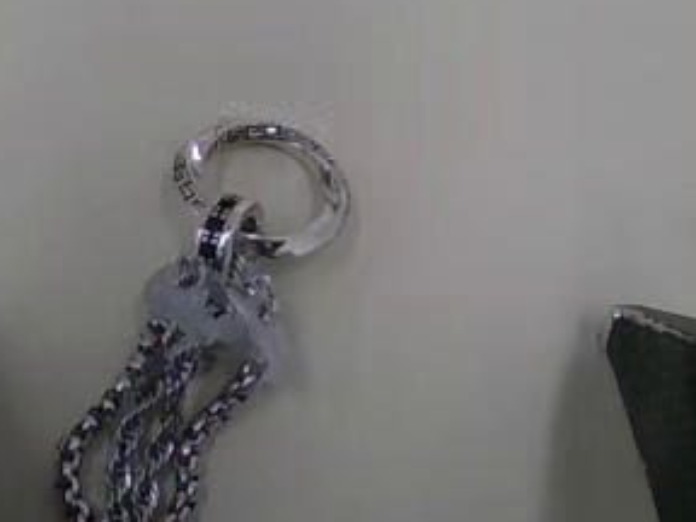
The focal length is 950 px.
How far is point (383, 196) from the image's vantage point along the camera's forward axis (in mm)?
111

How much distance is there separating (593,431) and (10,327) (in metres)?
0.063

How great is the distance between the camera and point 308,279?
0.345ft

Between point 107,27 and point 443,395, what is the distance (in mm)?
58

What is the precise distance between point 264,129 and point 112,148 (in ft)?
0.058

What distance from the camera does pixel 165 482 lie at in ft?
0.305

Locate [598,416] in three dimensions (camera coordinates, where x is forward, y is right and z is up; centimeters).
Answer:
(10.6, 2.6, -1.7)

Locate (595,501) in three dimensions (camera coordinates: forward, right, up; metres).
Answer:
(0.102, 0.025, -0.025)

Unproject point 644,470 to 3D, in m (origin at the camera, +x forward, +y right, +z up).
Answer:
(0.105, 0.031, -0.022)

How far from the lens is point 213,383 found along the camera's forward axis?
3.87 inches

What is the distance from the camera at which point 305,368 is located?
101 mm

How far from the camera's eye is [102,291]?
3.93 inches

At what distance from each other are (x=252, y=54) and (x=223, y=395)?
42 millimetres

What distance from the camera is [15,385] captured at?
9.4 centimetres

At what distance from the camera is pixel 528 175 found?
0.116 metres

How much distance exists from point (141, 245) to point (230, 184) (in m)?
0.013

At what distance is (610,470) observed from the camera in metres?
0.104
